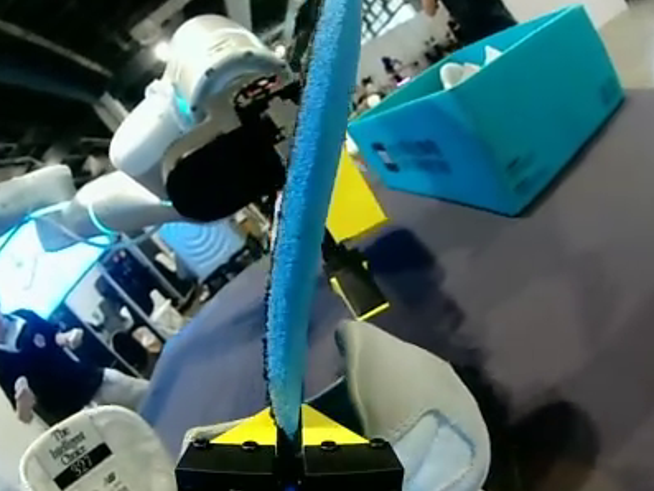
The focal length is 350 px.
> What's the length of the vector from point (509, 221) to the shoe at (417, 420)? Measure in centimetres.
27.1
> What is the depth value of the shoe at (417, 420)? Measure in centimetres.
10.5
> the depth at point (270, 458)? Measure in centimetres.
7.4
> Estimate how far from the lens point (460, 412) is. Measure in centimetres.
10.9
